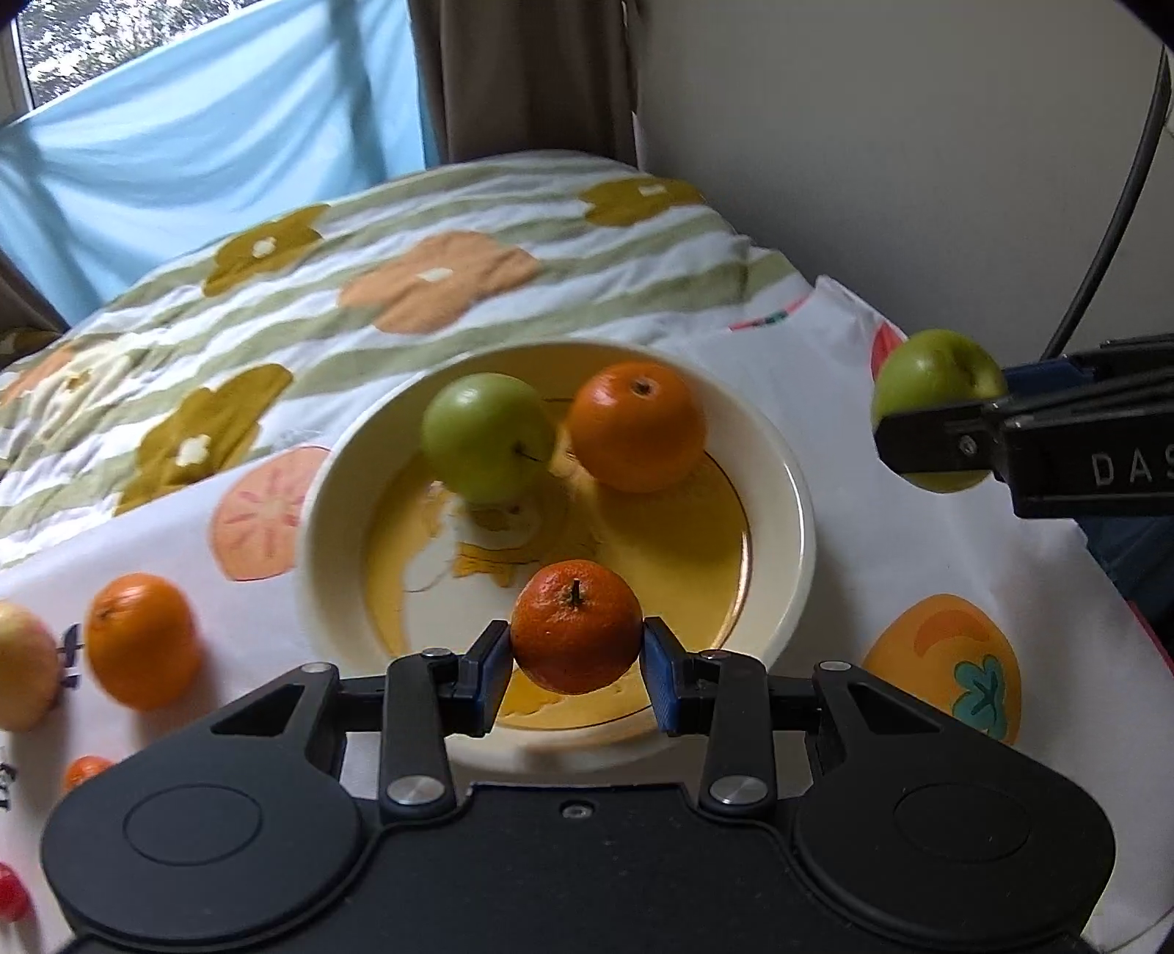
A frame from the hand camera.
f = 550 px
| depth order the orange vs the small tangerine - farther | orange |
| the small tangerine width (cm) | 3.3 |
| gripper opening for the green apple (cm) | 5.2 |
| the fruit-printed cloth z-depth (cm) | 20.8 |
